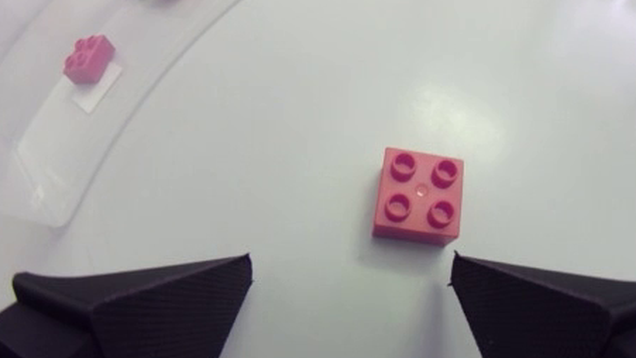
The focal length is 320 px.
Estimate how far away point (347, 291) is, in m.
0.12
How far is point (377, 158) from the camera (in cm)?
14.0
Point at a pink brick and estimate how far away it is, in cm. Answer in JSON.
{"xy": [422, 178], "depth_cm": 11.9}
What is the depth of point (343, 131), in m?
0.15
